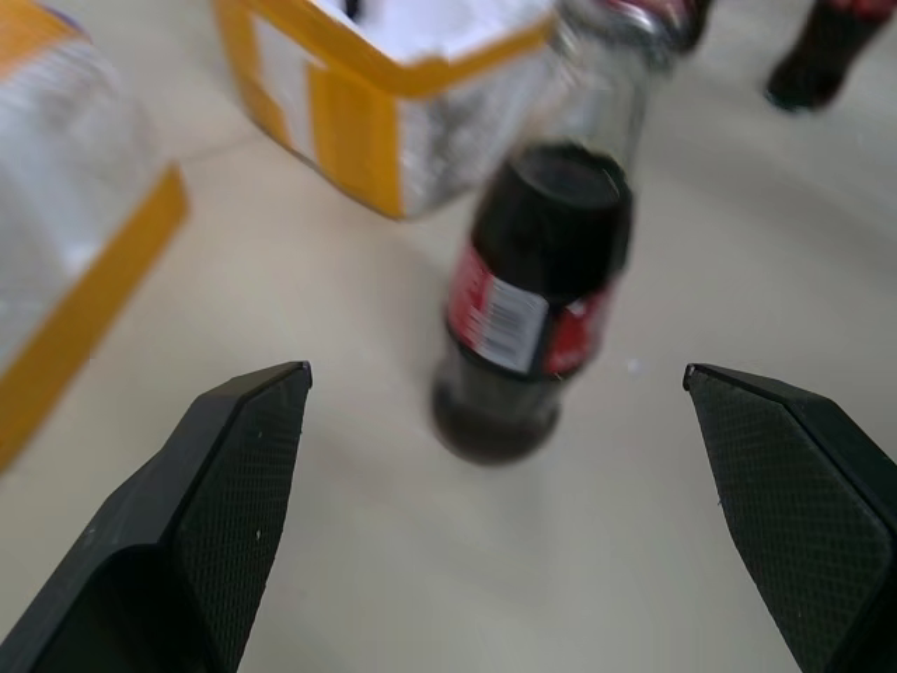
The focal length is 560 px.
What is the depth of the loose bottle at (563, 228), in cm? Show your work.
Actual size: about 4.4 cm
Edge pixels: (481, 203), (628, 248)
Size in pixels = sqrt((628 - 481)^2 + (248 - 203)^2) = 154 px
Depth = focal length * actual size / size in pixels = 560 * 4.4 / 154 = 16.0 cm
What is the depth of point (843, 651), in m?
0.063
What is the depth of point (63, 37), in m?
0.216
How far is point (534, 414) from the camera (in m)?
0.210
